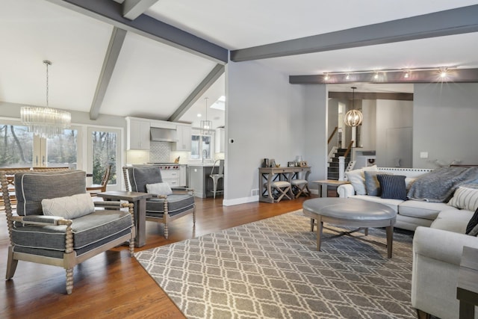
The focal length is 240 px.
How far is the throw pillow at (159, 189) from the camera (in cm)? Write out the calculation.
Opposite edges: (146, 191), (171, 188)
Real span: about 37.1 cm
Apparent span = sqrt((171 - 146)^2 + (191 - 188)^2) = 25 px
Depth = focal length * real span / apparent span = 240 * 37.1 / 25 = 356.2 cm
